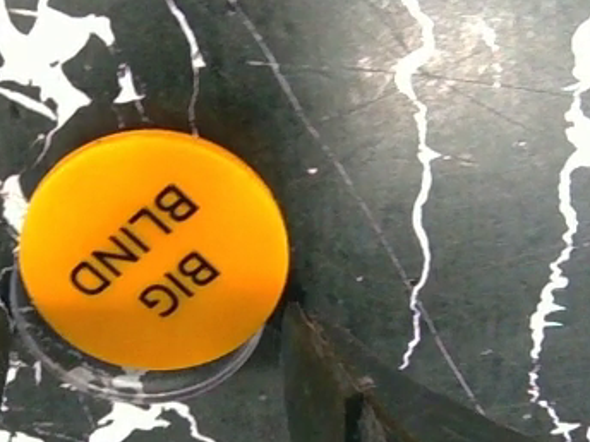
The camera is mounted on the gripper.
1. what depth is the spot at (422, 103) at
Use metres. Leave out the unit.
0.134
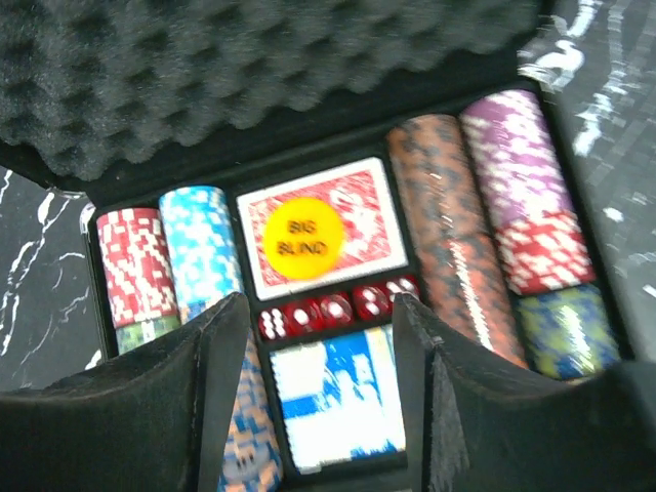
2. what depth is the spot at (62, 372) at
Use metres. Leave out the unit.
0.318
